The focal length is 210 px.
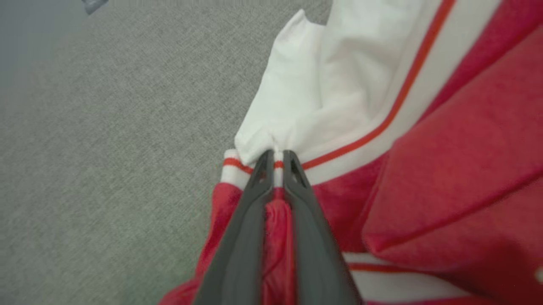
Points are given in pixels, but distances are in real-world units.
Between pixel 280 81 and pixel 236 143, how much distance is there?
4.1 centimetres

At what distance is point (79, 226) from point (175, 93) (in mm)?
85

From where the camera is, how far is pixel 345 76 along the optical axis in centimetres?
10.1

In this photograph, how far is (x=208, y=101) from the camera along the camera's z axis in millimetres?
113

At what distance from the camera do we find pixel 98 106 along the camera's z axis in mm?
123

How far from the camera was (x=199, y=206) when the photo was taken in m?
0.097

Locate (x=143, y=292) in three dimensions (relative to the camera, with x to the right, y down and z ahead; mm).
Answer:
(-57, 67, 90)

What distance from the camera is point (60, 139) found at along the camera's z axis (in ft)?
0.395

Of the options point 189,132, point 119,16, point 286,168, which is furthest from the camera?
point 119,16

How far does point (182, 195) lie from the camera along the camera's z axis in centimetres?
10.0

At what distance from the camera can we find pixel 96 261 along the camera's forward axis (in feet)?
0.316

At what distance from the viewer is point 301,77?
0.110 meters

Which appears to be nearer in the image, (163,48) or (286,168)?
(286,168)

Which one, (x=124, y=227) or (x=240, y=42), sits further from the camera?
(x=240, y=42)

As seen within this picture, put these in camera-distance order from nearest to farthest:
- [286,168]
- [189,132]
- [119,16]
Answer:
[286,168] < [189,132] < [119,16]

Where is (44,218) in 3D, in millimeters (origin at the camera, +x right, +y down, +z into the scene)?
(-124, 40, 106)

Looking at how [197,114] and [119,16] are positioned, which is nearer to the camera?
[197,114]

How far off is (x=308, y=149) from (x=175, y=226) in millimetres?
73

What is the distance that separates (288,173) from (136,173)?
80 millimetres

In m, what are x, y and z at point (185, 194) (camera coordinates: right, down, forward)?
(-0.041, 0.024, 0.100)

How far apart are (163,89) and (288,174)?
8.9 centimetres

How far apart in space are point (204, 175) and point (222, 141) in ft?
0.061

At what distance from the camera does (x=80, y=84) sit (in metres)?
0.132
